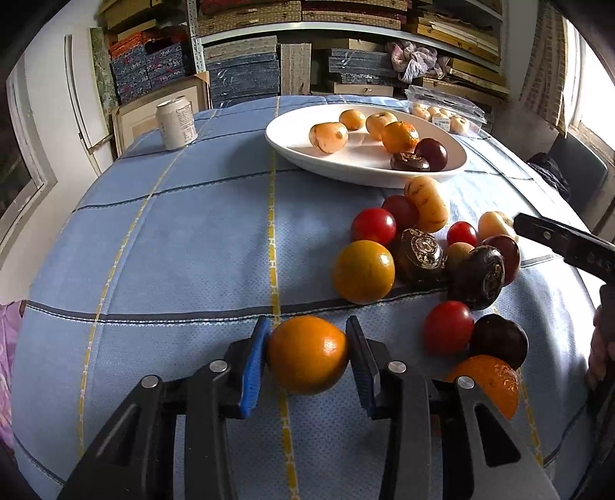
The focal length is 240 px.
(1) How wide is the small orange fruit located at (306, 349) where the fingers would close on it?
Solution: About 1.4 inches
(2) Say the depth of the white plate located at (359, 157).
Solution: About 10.1 inches
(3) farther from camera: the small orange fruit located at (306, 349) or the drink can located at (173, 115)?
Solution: The drink can
